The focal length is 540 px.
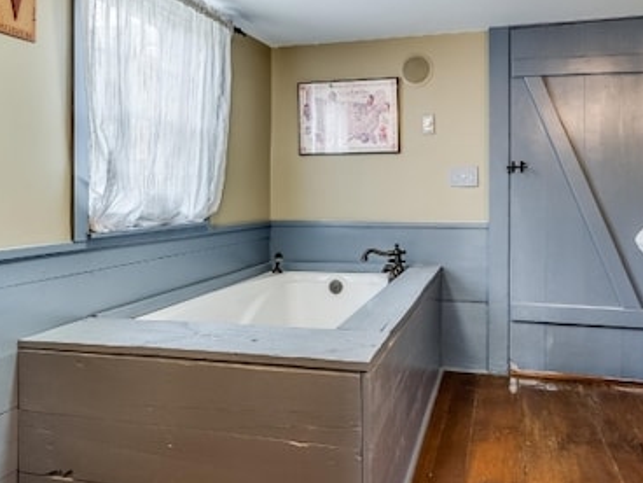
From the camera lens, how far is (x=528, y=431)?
2.50m

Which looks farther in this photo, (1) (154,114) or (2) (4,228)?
(1) (154,114)

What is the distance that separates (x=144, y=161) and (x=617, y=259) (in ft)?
8.37

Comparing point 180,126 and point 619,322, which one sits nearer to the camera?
point 180,126

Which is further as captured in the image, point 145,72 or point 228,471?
point 145,72

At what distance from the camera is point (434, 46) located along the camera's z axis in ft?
10.4

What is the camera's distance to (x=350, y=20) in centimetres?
294

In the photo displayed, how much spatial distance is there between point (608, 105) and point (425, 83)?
1.06 meters

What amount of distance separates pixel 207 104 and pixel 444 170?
146 centimetres

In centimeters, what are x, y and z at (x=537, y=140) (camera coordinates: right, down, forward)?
(126, -59, 304)

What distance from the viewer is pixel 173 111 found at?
247 centimetres

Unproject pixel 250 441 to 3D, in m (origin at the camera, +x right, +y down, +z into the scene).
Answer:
(-0.20, 0.56, 1.59)

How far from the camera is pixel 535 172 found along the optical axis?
3062 millimetres

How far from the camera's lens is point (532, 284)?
3.13 m

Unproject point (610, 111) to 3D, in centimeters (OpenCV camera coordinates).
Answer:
(164, -74, 292)

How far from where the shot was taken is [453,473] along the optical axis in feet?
7.11

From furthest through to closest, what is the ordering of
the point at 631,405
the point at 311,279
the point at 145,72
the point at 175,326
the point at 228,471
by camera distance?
the point at 311,279
the point at 631,405
the point at 145,72
the point at 175,326
the point at 228,471

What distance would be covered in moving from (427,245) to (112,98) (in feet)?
6.46

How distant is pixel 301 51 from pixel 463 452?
2524 mm

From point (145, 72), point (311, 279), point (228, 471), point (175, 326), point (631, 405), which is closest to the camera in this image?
point (228, 471)

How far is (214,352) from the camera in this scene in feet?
5.32

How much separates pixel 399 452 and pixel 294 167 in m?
2.09

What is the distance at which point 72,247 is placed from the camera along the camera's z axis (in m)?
1.99
